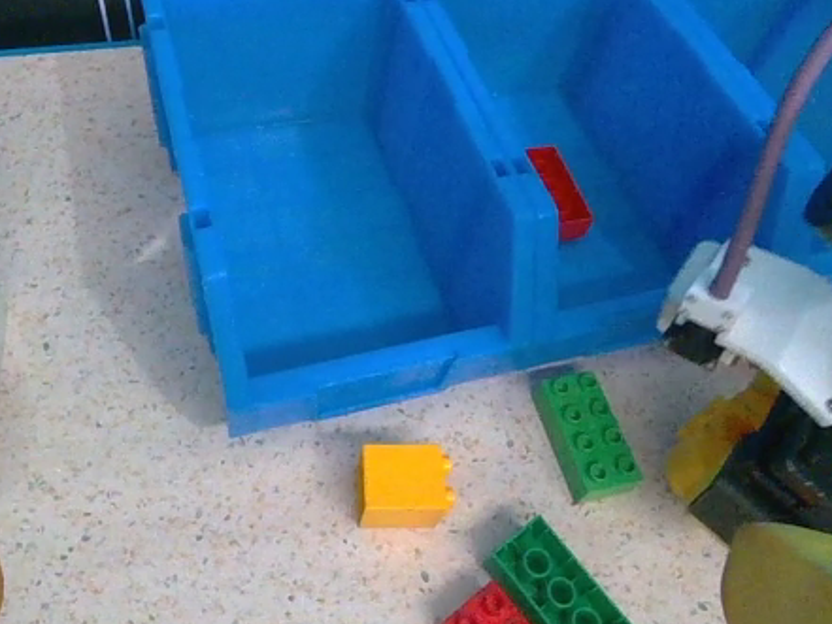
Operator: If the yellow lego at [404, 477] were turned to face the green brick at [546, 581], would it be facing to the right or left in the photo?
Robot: Right
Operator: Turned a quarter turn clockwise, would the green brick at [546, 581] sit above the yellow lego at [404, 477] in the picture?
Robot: No
